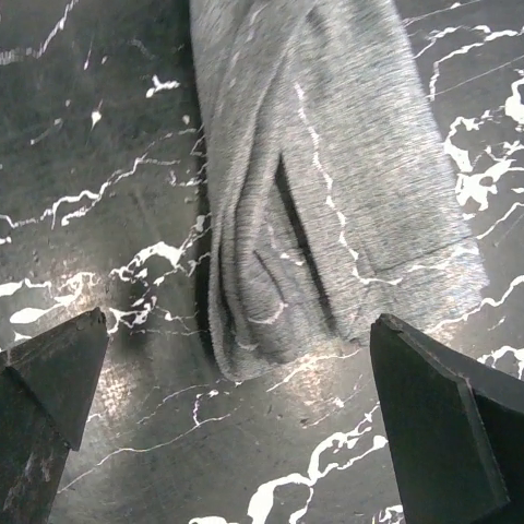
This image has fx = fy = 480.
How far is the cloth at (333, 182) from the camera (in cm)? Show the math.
Real span ≈ 11.9 cm
Opposite edges: (207, 191), (453, 175)
Span in pixels = sqrt((453 - 207)^2 + (191 - 175)^2) = 247 px
Distance from the camera = focal length * real span / span in pixels = 480 * 11.9 / 247 = 23.1 cm
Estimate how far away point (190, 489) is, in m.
0.236
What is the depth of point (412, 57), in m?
0.229
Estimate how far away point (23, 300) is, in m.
0.222
